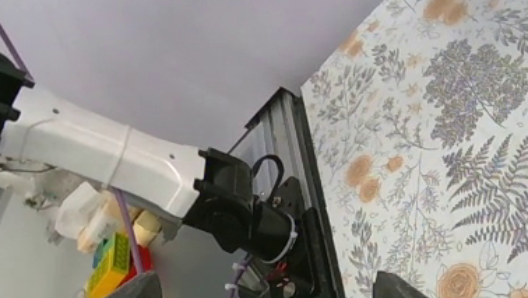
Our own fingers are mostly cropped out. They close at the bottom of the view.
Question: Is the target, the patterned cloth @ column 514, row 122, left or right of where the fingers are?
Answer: right

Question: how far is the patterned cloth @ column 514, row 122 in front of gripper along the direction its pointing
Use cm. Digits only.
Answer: 28.1

